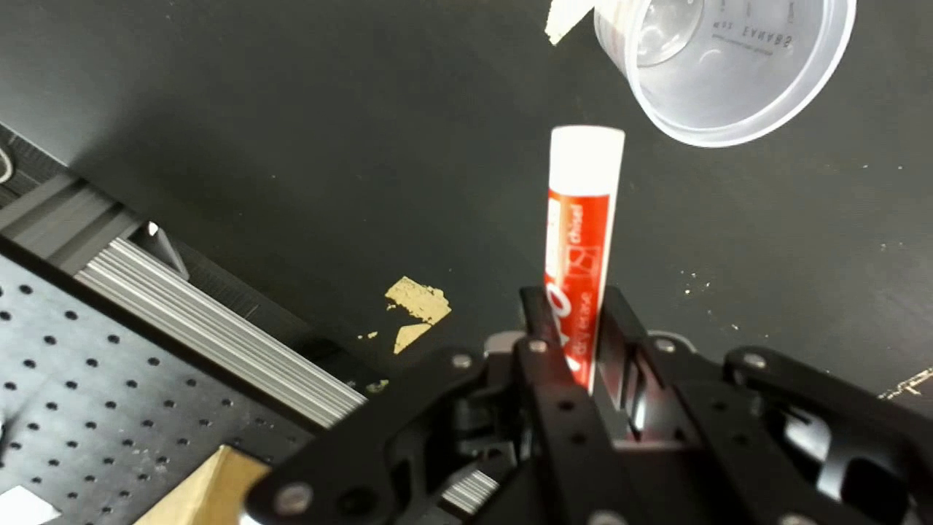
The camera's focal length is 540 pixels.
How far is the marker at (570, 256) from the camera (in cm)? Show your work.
True size: about 1.7 cm
Edges: (545, 253), (608, 261)
Size in pixels = sqrt((608 - 545)^2 + (261 - 253)^2) = 64 px
Depth = focal length * true size / size in pixels = 540 * 1.7 / 64 = 14.3 cm
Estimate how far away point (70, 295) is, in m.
0.298
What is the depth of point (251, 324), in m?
0.390
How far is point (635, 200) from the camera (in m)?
0.401
